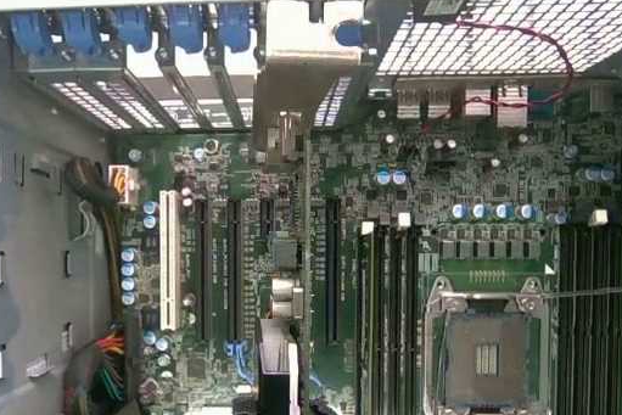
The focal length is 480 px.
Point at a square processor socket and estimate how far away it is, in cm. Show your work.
Location: (486, 346)
Edge pixels: (486, 314), (486, 407)
Apparent size = 407 - 314 = 93 px
Actual size ≈ 5.8 cm
Distance = focal length × actual size / apparent size = 480 × 5.8 / 93 = 29.9 cm
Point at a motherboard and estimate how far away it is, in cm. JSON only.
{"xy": [470, 285], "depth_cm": 29.7}
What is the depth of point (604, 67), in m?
0.246
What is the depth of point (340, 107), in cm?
25.3
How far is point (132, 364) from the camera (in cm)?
29.4
